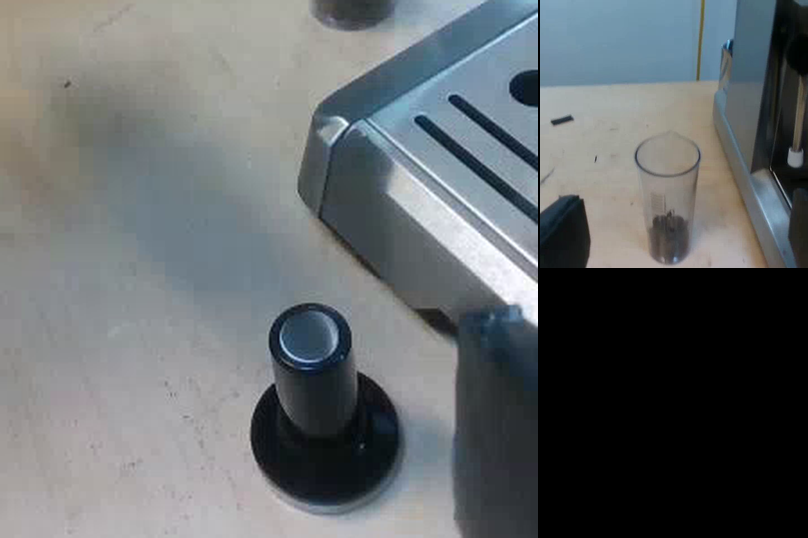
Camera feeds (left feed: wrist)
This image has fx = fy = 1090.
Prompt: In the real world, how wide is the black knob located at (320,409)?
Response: About 4.8 cm, judging by the image.

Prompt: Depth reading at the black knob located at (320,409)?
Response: That's 34.0 cm.

